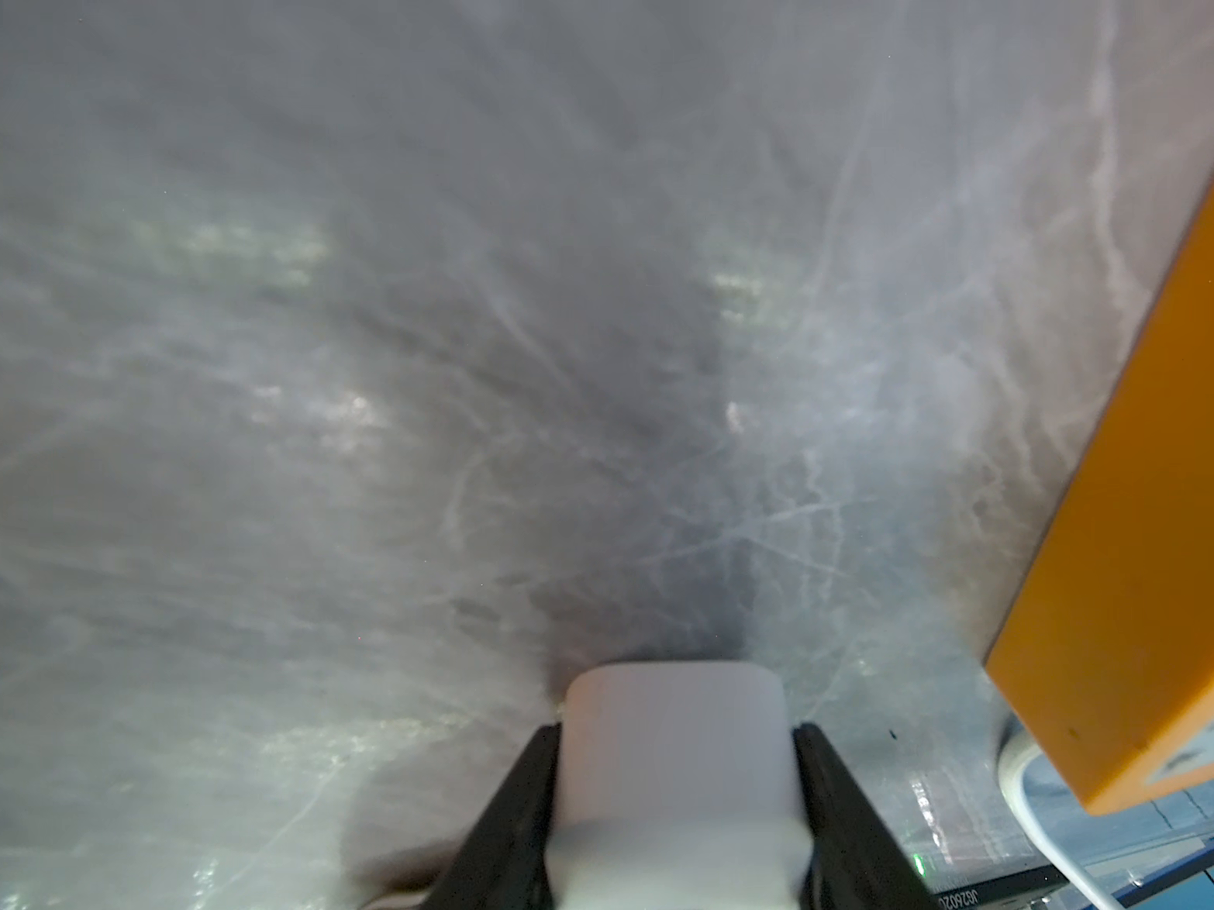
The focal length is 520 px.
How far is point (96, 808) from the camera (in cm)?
8.7
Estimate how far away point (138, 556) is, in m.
0.060
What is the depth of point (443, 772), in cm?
10.4
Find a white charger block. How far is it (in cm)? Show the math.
Position in the image: (679, 841)
Opposite edges: (554, 796), (801, 796)
Size in pixels = 801 - 554 = 247 px
Physical size ≈ 3.7 cm
Distance from the camera = focal length * physical size / size in pixels = 520 * 3.7 / 247 = 7.8 cm
